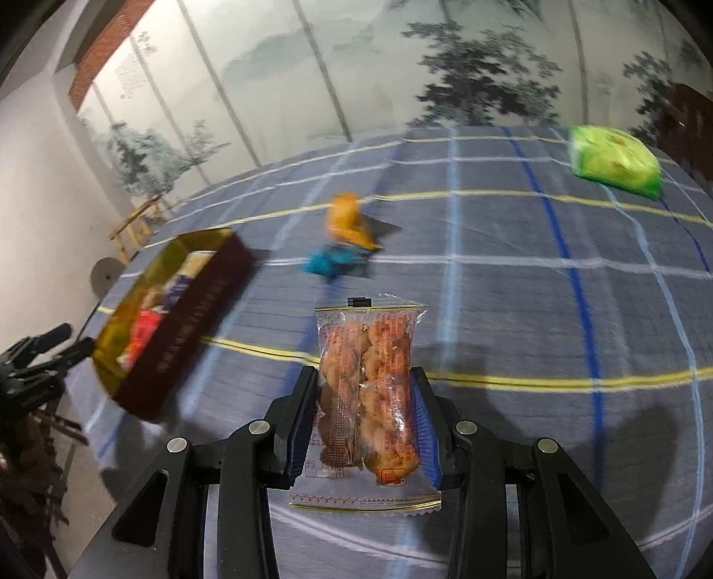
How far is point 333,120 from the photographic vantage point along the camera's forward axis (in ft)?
3.26

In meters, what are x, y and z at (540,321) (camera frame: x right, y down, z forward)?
(0.125, 0.021, 0.161)

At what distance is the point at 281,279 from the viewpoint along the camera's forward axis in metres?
0.28

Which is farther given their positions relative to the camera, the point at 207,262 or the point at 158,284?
the point at 158,284

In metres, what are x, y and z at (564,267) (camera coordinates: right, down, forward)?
(0.169, -0.020, 0.182)

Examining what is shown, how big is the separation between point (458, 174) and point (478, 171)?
29 mm

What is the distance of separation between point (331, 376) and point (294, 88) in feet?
3.92

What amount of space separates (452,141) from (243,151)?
3.829ft

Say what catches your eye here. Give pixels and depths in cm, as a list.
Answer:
- twist-snack packet (367, 389): 10.6 cm
- tin (177, 311): 23.7 cm

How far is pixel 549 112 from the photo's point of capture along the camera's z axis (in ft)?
2.28

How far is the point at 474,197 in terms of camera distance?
28.0 centimetres

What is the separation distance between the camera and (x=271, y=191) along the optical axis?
0.48 meters

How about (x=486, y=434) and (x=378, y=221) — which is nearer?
(x=486, y=434)

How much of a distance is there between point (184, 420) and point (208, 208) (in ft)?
1.75

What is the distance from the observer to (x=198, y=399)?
0.677 feet

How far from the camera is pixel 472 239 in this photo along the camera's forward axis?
236 mm

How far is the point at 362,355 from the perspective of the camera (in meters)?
0.12

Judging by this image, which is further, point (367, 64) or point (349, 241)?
point (367, 64)
